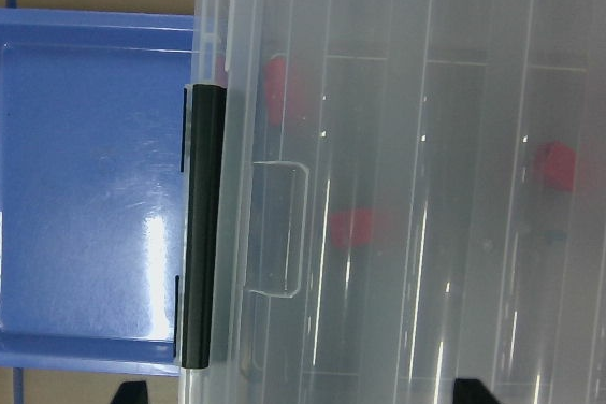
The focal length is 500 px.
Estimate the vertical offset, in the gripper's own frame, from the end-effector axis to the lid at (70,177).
Up: 5.1 cm.
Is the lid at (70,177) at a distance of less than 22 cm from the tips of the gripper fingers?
No.
